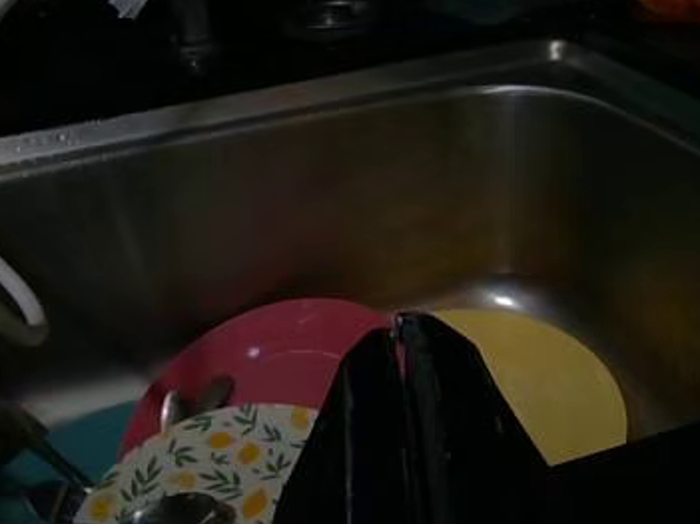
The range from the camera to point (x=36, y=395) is 58cm.
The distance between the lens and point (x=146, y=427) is 57cm.
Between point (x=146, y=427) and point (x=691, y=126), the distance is 40cm.
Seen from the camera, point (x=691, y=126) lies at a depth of 47cm.
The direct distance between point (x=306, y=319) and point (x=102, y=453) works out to 17cm.
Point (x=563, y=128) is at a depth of 56cm.
